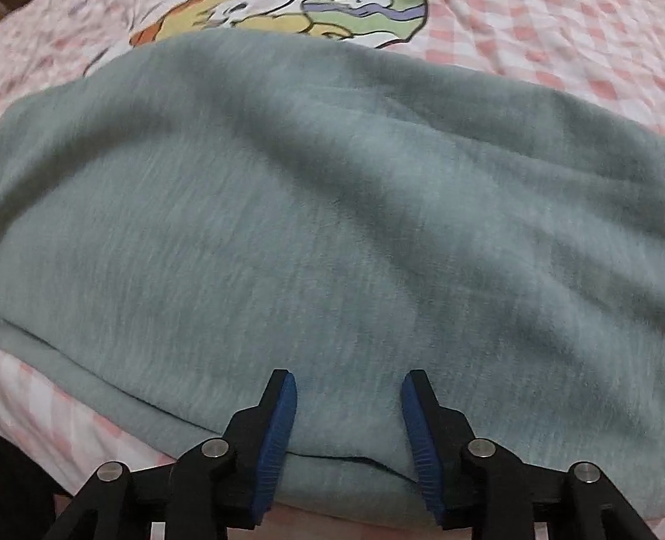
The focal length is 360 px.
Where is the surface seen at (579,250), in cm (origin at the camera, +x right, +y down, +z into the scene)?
(8.5, -0.8, 10.3)

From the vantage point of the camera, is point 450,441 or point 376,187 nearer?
point 450,441

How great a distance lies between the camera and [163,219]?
139 millimetres

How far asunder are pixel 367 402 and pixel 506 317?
51mm

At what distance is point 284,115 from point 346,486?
13.9 centimetres

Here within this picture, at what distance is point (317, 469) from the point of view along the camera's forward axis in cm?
10.1

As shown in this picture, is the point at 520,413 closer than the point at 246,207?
Yes

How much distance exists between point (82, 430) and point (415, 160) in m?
0.179

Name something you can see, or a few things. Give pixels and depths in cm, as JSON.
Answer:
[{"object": "bed", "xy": [556, 13], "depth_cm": 19.4}]

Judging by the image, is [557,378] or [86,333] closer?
[557,378]

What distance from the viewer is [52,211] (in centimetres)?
15.4

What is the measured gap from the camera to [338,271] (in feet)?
0.398

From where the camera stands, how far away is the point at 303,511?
9.9 cm

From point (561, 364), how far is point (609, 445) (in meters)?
0.037

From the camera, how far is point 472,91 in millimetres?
126

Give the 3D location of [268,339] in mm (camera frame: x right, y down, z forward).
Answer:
(-22, 23, 119)

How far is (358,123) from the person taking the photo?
13.6 centimetres

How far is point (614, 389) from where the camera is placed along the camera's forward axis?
8.5 centimetres
